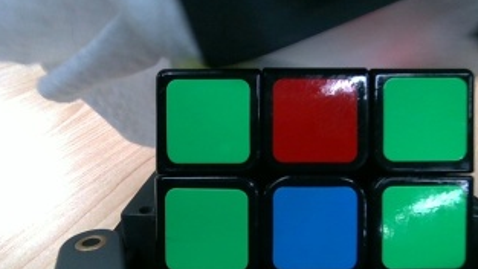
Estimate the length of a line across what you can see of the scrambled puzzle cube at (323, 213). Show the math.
Physical size ≈ 6.4 cm
Edges: (158, 213), (471, 213)
Size in pixels = 471 - 158 = 313 px
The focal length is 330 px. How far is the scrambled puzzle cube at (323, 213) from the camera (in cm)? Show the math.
Depth = focal length · physical size / size in pixels = 330 · 6.4 / 313 = 6.7 cm
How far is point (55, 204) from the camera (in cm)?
19.0
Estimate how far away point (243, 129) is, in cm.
6.7
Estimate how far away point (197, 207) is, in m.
0.069
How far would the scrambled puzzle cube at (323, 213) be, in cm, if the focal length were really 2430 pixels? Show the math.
Depth = focal length · physical size / size in pixels = 2430 · 6.4 / 313 = 49.7 cm
